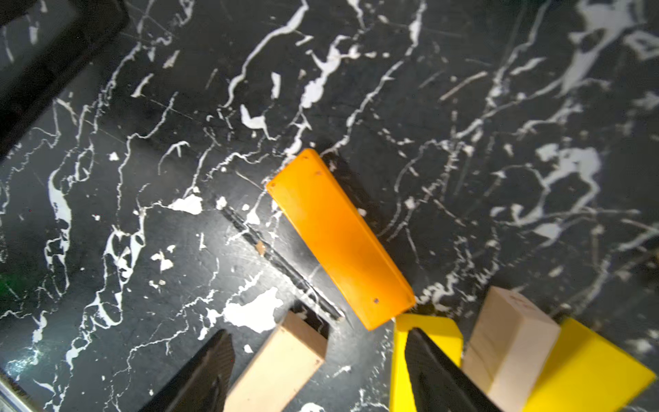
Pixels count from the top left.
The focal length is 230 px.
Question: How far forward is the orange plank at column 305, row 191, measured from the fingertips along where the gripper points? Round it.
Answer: 4 centimeters

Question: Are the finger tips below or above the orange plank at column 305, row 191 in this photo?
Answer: below

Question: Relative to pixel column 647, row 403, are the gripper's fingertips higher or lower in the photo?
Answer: higher

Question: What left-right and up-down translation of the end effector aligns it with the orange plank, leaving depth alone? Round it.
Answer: left: 1 centimeter / up: 5 centimeters

